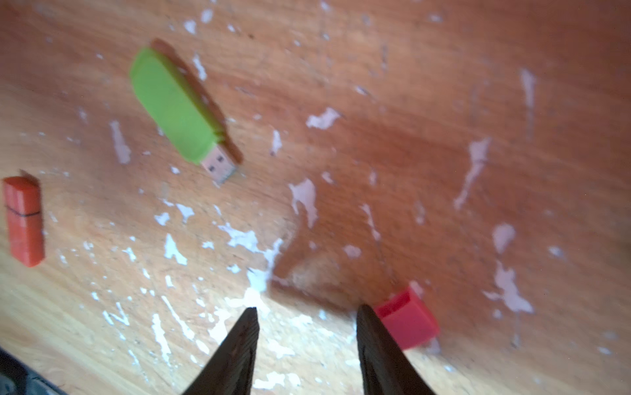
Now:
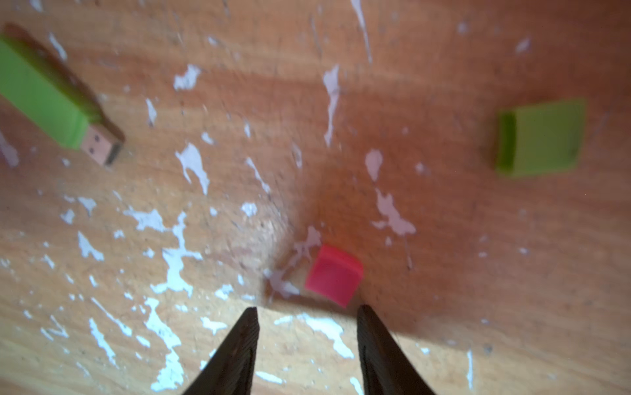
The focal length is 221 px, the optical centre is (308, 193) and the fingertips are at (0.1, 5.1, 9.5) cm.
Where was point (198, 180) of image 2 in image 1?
[305, 213]
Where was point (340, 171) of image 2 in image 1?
[463, 236]
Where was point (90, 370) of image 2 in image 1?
[140, 360]
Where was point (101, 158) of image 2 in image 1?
[219, 177]
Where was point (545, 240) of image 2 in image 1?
out of view
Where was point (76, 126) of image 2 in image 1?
[205, 145]
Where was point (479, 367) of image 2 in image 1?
out of view
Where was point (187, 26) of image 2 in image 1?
[337, 73]
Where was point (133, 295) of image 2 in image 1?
[206, 303]
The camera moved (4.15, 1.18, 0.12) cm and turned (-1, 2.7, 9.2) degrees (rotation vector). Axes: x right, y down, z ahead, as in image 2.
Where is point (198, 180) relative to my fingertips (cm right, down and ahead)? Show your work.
Match in image 1: (305, 213)
Lens distortion: small
With the camera's turn undone = (305, 213) rotated by (1, -2.7, -9.2) degrees = (298, 210)
Parallax in x = 298 - 198 = 100 px
Pixels from centre = 298 - 308 = -10 px
Depth = (focal length * move right - pixels from centre * move ahead) / parallax = (221 * 4.15 - (-10) * 0.12) / 100 = (917.15 - (-1.2)) / 100 = 918.35 / 100 = 9.2 cm
Right of the camera = (x - centre x) * depth / focal length = (198 - 308) * 9.2 / 221 = -4.6 cm
Down from the camera = (y - centre y) * depth / focal length = (180 - 193) * 9.2 / 221 = -0.5 cm
From the fingertips = (right, down, depth) - fingertips = (-4.6, -0.5, 9.2) - (0.1, 5.1, 9.5) = (-4.7, -5.6, -0.3) cm
Would the fingertips close on that exact spot? no
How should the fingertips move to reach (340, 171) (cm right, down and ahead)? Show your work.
Match in image 1: (463, 236)
Lens distortion: small
With the camera's turn undone = (463, 236) rotated by (1, -2.7, -9.2) degrees = (452, 207)
Parallax in x = 452 - 340 = 112 px
Pixels from centre = 452 - 308 = 144 px
Depth = (focal length * move right - pixels from centre * move ahead) / parallax = (221 * 4.15 - 144 * 0.12) / 112 = (917.15 - 17.28) / 112 = 899.87 / 112 = 8.0 cm
Right of the camera = (x - centre x) * depth / focal length = (340 - 308) * 8.0 / 221 = 1.2 cm
Down from the camera = (y - centre y) * depth / focal length = (171 - 193) * 8.0 / 221 = -0.8 cm
From the fingertips = (right, down, depth) - fingertips = (1.2, -0.8, 8.0) - (0.1, 5.1, 9.5) = (1.1, -5.9, -1.5) cm
Would the fingertips close on that exact spot? no
